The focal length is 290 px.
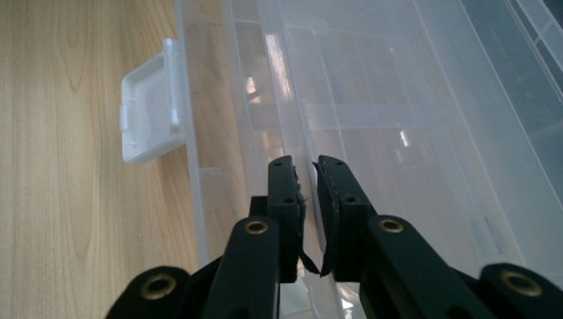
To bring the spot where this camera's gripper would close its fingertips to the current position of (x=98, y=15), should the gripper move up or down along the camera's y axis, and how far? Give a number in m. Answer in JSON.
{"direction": "up", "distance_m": 0.153}

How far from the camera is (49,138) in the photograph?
0.226 metres

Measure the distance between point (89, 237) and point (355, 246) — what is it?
208mm

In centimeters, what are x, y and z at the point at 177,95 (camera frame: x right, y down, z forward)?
(-6.0, -3.8, 16.6)

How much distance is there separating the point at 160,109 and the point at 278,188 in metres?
0.128

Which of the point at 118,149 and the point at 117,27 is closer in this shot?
the point at 118,149

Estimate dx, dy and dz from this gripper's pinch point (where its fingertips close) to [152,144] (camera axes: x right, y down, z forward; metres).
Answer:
(-0.089, -0.018, 0.066)

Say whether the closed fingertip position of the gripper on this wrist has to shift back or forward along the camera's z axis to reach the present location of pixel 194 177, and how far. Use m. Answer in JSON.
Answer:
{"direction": "forward", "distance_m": 0.038}

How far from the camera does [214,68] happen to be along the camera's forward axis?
301 mm

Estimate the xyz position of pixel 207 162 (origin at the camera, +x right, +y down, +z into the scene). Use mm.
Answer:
(-65, 2, 259)

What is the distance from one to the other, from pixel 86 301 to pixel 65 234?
0.049m

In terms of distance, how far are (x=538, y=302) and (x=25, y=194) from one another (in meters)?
0.278

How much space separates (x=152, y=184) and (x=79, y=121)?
0.081m

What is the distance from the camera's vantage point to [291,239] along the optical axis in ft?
0.260

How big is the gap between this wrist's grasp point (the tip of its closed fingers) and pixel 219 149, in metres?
0.170

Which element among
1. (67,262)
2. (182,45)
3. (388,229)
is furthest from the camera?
(67,262)

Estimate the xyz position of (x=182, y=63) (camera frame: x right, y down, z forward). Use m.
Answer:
(-0.059, -0.058, 0.172)

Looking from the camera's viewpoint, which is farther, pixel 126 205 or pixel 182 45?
pixel 126 205

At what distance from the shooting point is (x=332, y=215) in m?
0.081

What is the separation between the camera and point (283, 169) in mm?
105

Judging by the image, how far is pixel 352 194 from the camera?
8.2cm

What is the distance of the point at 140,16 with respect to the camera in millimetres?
299

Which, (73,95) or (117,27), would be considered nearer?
(73,95)

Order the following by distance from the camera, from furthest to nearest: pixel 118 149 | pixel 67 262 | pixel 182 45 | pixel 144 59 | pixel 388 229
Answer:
pixel 144 59, pixel 118 149, pixel 67 262, pixel 182 45, pixel 388 229

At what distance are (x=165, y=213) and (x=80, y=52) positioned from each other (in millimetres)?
171

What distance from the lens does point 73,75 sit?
0.252m

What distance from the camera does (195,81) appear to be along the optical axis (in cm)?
28.8
